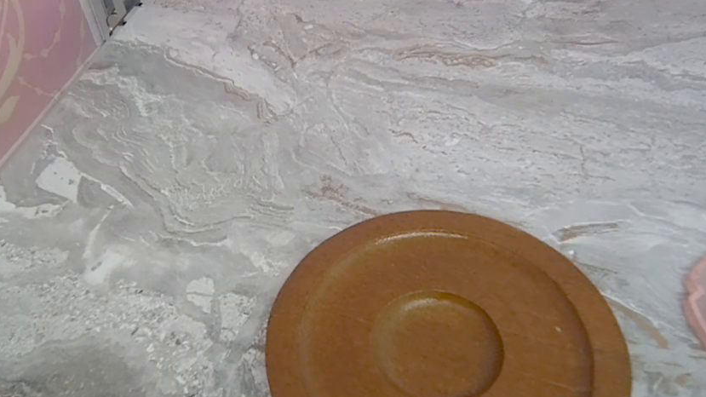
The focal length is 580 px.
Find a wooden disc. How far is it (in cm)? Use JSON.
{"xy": [446, 371], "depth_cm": 18.2}
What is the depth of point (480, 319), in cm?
19.2
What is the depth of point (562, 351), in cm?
17.7
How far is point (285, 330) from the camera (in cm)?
19.3
